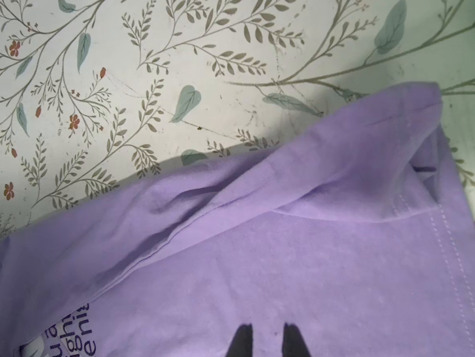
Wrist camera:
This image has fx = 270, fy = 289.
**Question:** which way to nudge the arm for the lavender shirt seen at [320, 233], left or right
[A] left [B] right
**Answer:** B

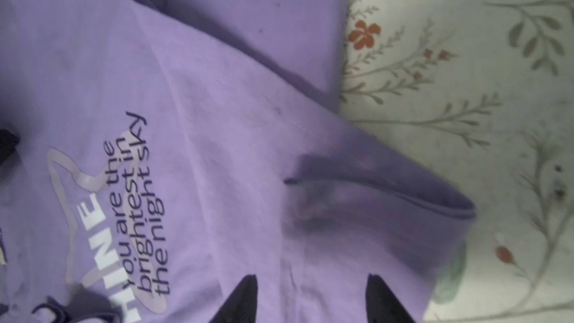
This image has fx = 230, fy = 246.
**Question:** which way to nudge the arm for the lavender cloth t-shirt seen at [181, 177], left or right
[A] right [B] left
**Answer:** B

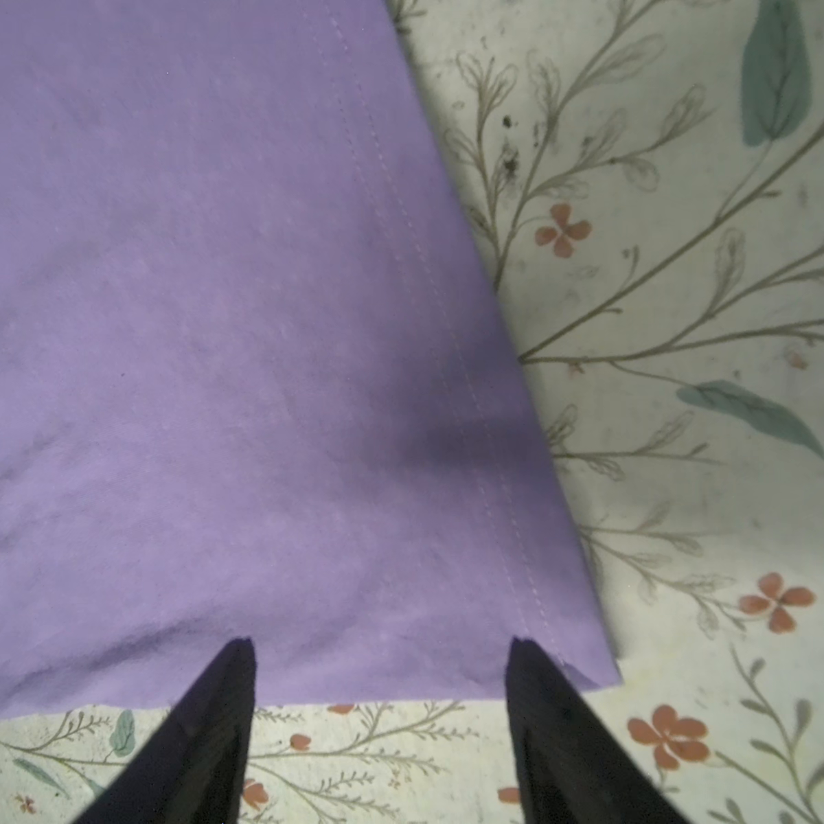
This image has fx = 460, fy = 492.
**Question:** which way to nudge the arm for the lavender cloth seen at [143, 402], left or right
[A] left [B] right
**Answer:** A

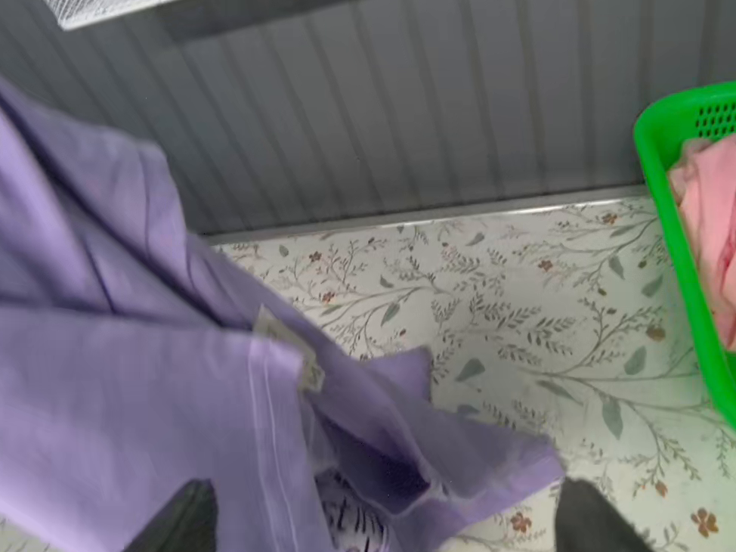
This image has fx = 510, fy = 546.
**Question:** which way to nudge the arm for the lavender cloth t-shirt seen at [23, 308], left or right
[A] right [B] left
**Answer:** B

